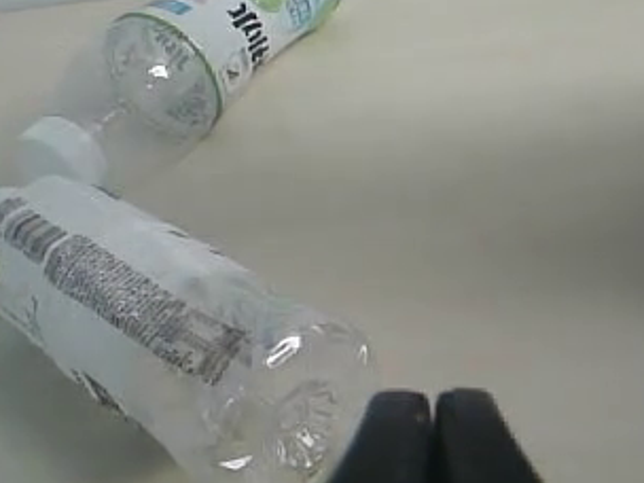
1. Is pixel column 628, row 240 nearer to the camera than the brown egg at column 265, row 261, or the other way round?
Not in view.
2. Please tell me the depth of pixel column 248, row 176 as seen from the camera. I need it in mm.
501
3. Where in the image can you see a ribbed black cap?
Not in the image.
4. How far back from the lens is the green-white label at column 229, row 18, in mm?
525
